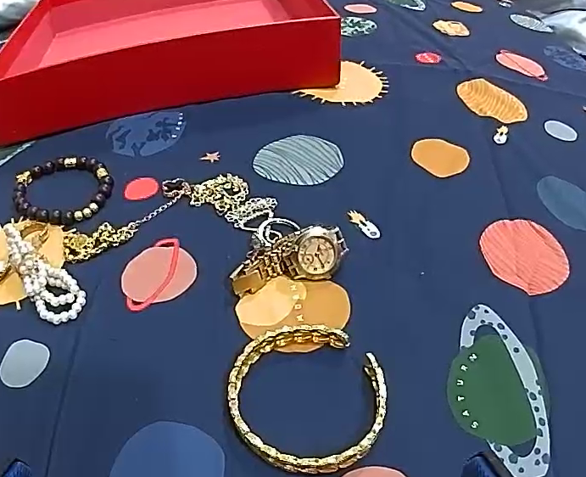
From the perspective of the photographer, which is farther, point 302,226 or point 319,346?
point 302,226

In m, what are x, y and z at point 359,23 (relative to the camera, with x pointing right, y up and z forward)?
(0.063, 0.196, 0.448)

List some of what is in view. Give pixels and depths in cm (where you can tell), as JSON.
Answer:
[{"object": "gold watch", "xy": [298, 258], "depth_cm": 22.2}, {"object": "dark bead bracelet", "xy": [64, 189]}, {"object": "pearl strand", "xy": [41, 276]}, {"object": "gold cuff bangle", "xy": [306, 402]}, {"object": "empty red box", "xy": [162, 42], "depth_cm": 30.6}]

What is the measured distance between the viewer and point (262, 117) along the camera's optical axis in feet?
1.066

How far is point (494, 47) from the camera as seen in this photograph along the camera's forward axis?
1.380 feet

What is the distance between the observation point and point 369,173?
0.918 ft

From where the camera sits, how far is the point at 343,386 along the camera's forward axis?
0.189m

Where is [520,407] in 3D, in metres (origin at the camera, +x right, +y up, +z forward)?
(0.087, -0.061, 0.178)

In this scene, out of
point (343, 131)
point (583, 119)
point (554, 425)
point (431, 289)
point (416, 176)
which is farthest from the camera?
point (583, 119)

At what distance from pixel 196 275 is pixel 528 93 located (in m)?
0.284

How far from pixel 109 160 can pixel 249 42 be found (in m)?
0.116

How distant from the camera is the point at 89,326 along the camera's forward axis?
0.210m

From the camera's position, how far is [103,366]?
196mm

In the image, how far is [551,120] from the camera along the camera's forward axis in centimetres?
33.0

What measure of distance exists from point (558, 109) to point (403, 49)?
0.131 m

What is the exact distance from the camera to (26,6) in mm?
516

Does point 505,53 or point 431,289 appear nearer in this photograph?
point 431,289

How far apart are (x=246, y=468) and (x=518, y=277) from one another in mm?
147
